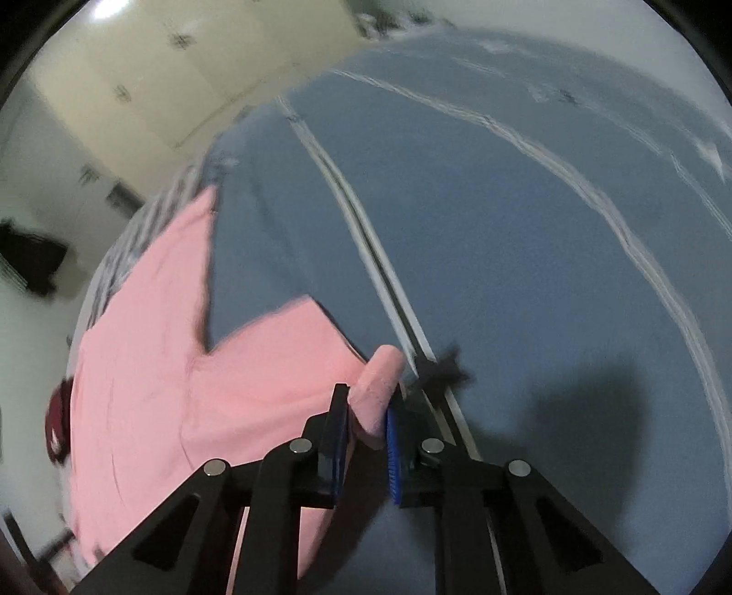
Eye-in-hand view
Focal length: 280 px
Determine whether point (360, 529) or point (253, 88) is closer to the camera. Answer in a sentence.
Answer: Point (360, 529) is nearer.
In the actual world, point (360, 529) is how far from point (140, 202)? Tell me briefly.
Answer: About 1.986 metres.
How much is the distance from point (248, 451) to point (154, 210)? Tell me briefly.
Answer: 0.808 metres or so.
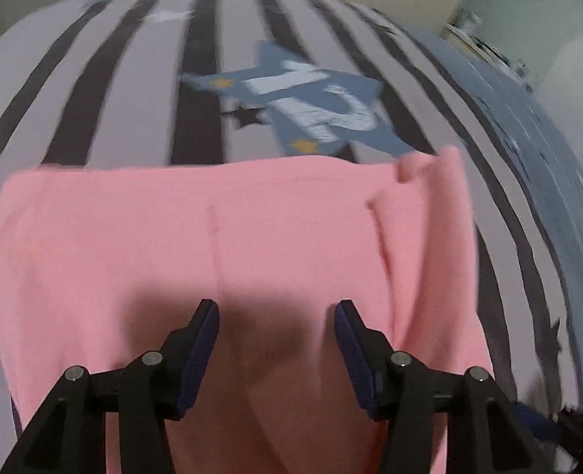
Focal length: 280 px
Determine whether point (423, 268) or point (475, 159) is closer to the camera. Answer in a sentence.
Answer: Point (423, 268) is nearer.
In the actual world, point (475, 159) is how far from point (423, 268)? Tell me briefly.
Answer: About 0.180 metres.
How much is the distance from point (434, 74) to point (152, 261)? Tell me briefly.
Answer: 0.419 metres or so.
